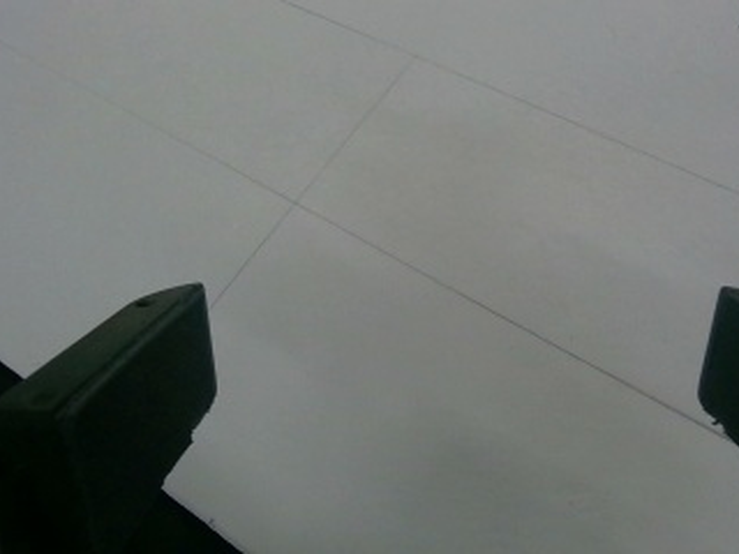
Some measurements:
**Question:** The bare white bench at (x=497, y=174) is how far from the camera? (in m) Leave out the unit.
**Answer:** 0.204

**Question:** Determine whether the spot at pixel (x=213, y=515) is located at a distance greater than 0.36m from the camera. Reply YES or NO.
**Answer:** NO.

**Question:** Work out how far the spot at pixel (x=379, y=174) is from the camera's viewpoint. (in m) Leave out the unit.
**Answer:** 0.210

